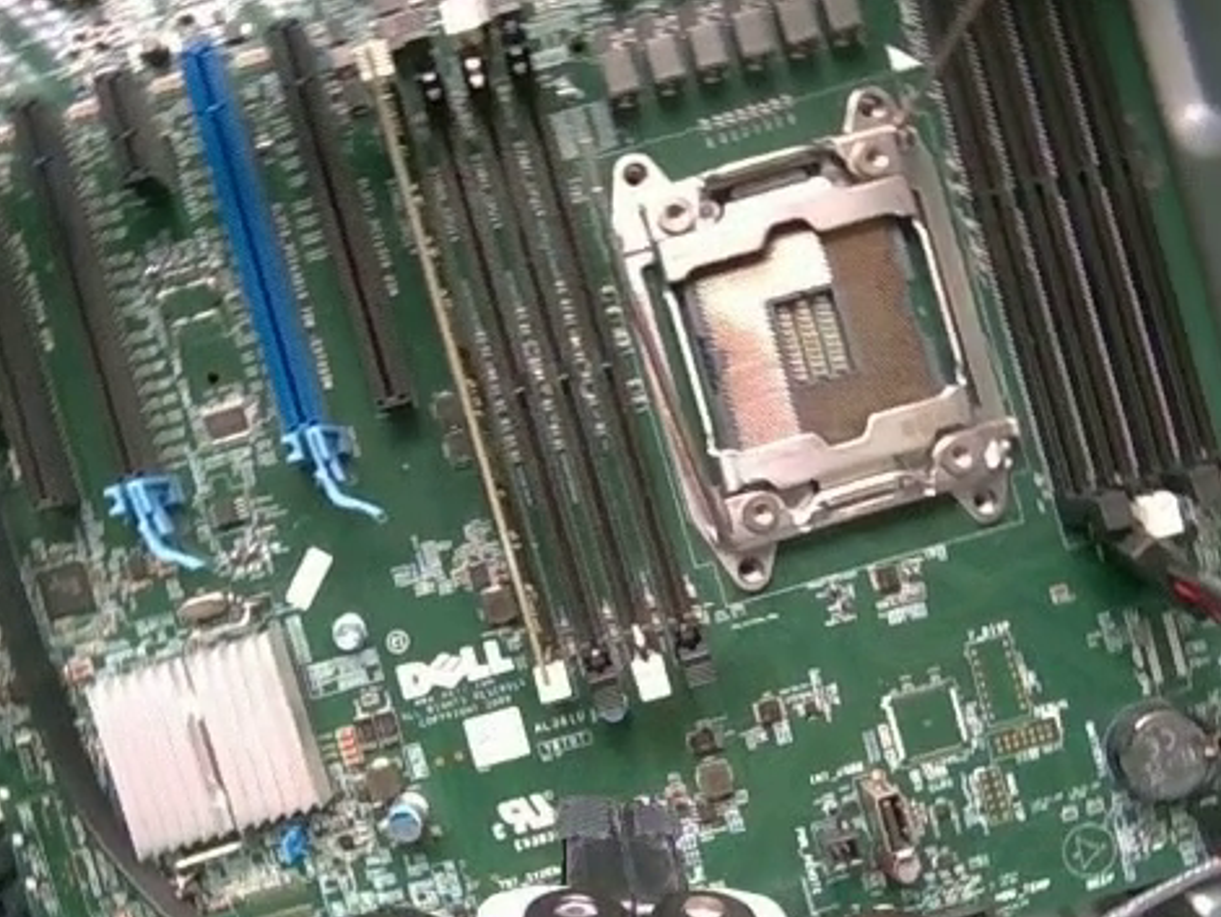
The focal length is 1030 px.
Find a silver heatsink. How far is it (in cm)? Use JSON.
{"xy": [206, 733], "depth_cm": 23.0}
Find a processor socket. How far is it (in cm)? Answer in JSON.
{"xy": [824, 388], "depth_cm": 23.2}
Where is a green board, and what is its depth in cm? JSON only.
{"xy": [933, 653], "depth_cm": 23.6}
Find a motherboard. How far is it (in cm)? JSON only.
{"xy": [541, 380], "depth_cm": 23.5}
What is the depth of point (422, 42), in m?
0.217
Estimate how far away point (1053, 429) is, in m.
0.230
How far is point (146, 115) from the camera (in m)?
0.234
